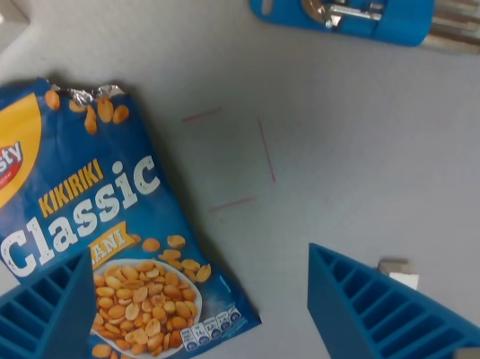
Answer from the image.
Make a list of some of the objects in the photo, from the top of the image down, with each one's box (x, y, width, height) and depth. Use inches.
1. blue tool: [250, 0, 230, 54]; 13.2 in
2. small white metal connector: [378, 258, 41, 32]; 15.6 in

